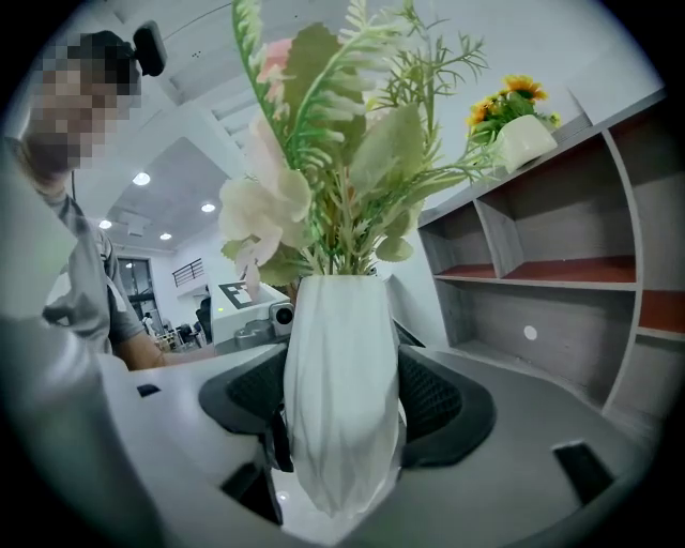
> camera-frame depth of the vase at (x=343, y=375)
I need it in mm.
67 mm.
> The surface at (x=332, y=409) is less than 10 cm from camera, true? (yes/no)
Yes.
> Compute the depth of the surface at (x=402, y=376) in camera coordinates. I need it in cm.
7.3 cm.
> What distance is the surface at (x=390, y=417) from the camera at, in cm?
6.4 cm.
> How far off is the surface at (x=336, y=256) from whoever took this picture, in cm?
8.9 cm.
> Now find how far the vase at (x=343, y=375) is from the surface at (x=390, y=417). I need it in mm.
37 mm.
